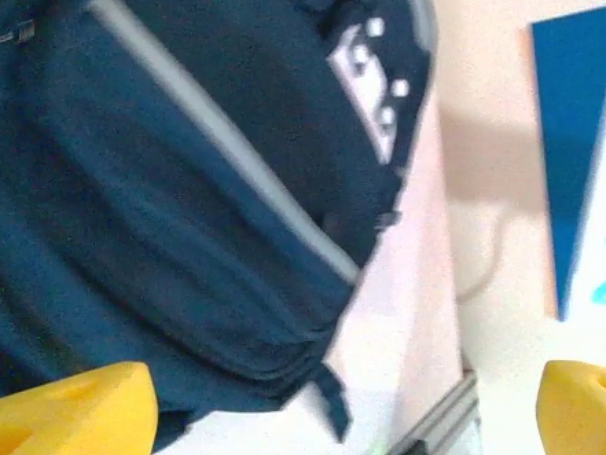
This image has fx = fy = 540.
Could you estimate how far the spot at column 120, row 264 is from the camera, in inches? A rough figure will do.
Looks like 9 in.
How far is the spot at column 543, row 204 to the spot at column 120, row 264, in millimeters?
About 645 mm, straight-line.
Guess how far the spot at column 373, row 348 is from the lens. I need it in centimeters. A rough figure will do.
56 cm, roughly.
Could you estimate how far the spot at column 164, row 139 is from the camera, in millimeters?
I'd say 240 mm.
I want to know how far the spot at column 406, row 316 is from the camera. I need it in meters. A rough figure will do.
Around 0.63 m.
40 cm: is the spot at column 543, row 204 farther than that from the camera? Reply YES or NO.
YES.
